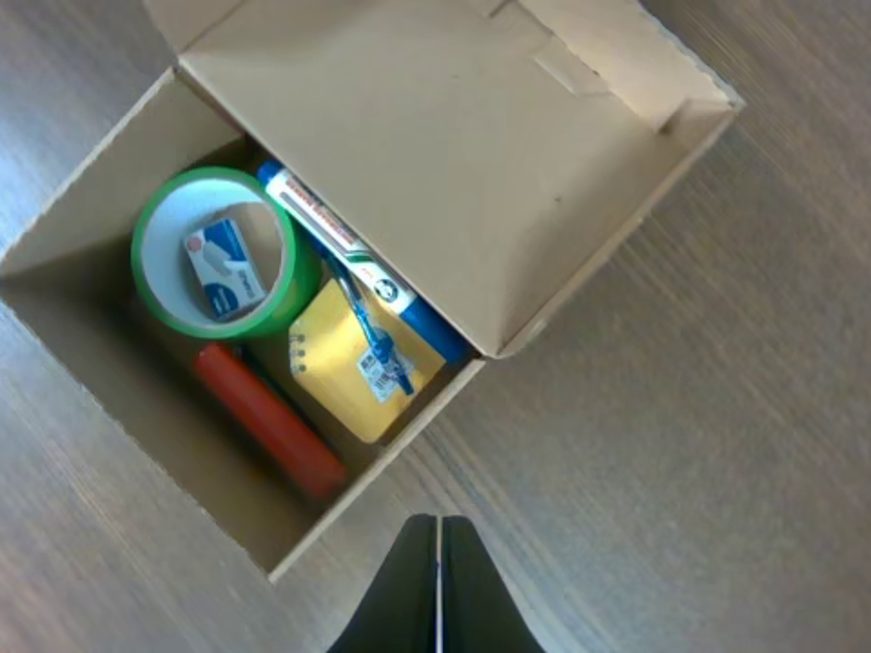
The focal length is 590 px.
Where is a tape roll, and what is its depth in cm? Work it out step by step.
Location: (204, 191)
Opposite edges: (158, 192), (278, 331)
Apparent size = √((278 − 158)² + (331 − 192)²) = 184 px
Physical size ≈ 9.6 cm
Depth = focal length × physical size ÷ apparent size = 590 × 9.6 ÷ 184 = 30.8 cm
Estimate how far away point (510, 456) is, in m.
0.342
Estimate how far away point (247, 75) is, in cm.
26.0
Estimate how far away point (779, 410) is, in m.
0.332
